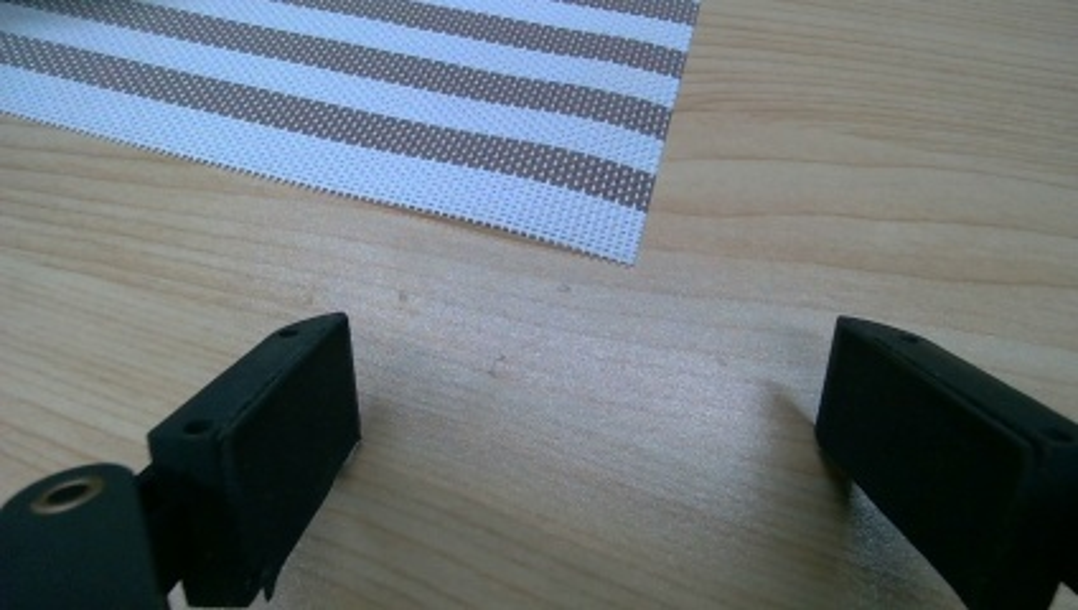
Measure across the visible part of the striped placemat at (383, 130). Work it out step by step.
Physical size ≈ 14.4 cm
Opposite edges: (82, 130), (664, 130)
Apparent size = 664 - 82 = 582 px
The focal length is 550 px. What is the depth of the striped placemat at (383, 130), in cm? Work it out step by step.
Depth = focal length × physical size / apparent size = 550 × 14.4 / 582 = 13.6 cm
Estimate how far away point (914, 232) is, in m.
0.12
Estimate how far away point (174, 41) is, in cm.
15.2
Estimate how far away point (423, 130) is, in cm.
13.5
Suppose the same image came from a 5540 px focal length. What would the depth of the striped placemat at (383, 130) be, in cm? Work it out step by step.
Depth = focal length × physical size / apparent size = 5540 × 14.4 / 582 = 137.1 cm
